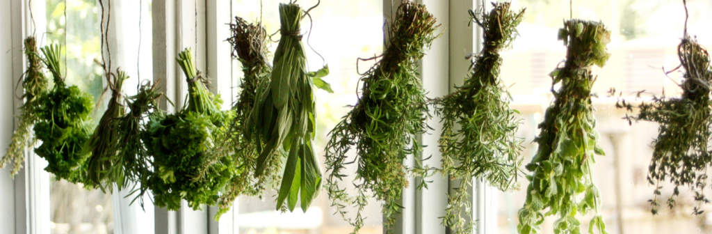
what length is the hanging herb bundle at [243, 108]
(a) 4.7 in (b) 9.8 in (c) 2.3 in
(b)
